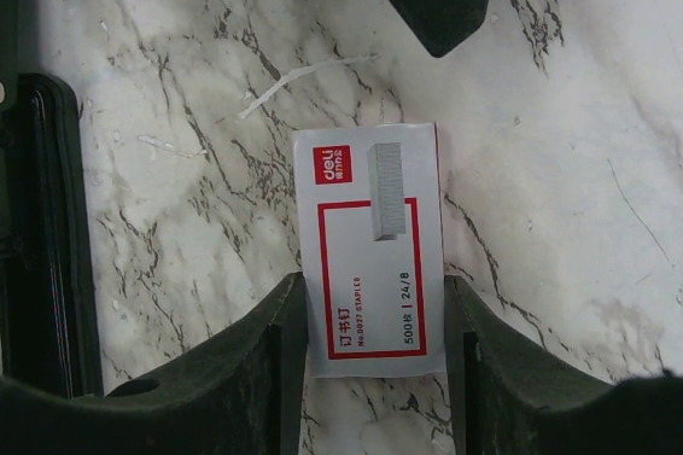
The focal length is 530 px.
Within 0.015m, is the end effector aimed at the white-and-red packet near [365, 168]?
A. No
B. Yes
A. No

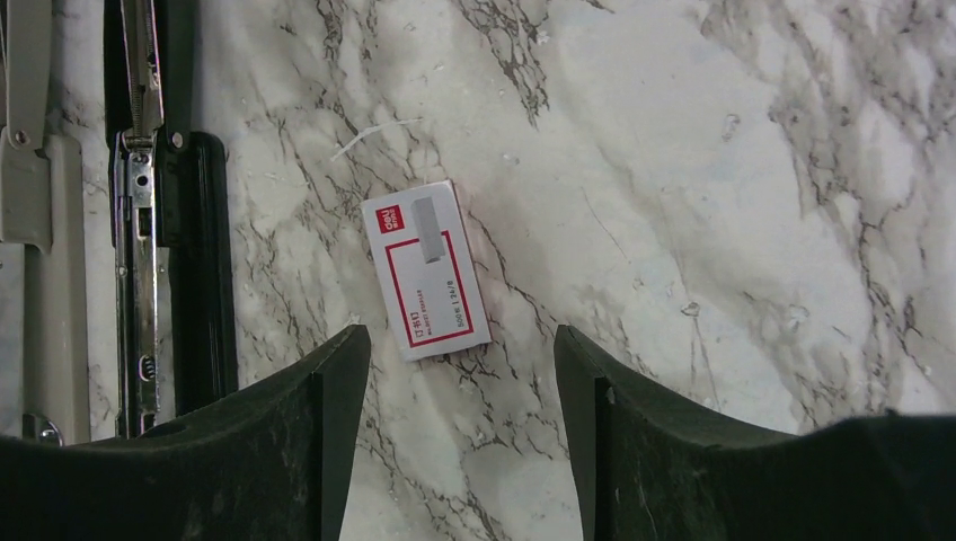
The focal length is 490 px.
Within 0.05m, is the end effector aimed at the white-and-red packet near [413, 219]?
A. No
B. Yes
B. Yes

